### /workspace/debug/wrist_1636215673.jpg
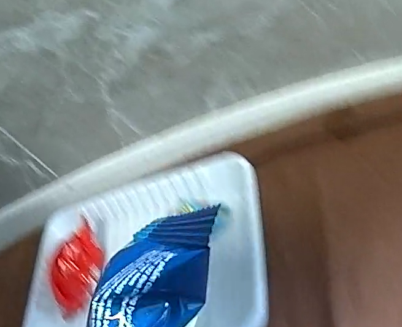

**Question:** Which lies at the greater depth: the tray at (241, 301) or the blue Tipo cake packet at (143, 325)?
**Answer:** the tray

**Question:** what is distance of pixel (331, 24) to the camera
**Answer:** 336 mm

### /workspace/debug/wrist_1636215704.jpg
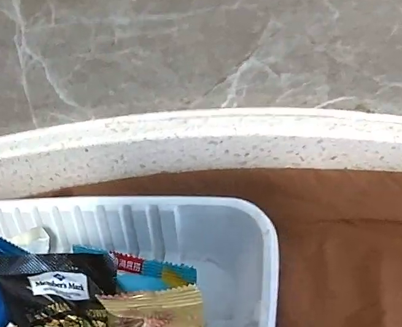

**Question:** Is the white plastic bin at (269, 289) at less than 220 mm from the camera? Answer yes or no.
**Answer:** yes

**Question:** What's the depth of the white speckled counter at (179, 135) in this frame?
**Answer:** 194 mm

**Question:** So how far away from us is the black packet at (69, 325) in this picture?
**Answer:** 122 mm

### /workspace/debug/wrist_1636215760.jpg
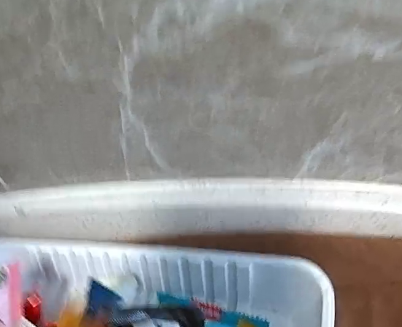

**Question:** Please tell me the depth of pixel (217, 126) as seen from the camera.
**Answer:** 204 mm

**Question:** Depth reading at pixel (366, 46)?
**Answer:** 157 mm

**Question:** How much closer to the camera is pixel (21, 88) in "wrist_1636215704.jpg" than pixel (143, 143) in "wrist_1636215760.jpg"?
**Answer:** 35 mm

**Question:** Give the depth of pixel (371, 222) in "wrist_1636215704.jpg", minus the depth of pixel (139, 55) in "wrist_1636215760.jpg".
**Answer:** 27 mm

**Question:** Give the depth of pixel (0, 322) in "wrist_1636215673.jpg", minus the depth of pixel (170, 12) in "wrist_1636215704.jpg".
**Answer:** 260 mm

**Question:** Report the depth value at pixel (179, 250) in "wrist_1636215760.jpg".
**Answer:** 235 mm

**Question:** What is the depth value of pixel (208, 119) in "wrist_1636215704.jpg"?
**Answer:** 194 mm

